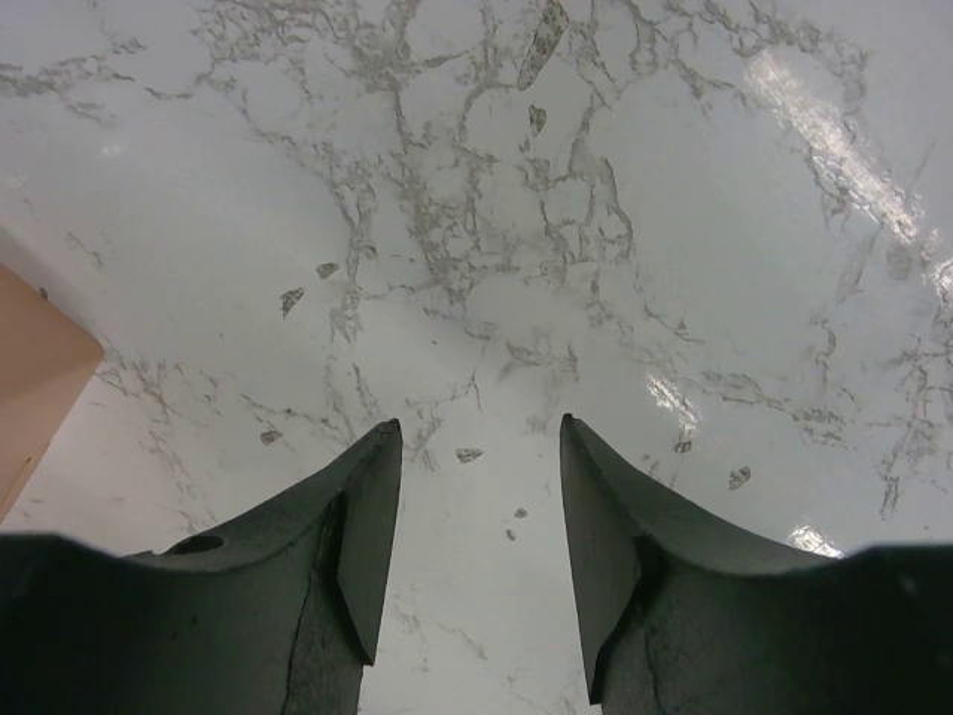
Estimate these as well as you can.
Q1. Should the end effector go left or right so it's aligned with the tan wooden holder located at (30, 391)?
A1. left

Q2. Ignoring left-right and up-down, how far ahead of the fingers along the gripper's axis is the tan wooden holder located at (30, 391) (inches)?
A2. 1.9

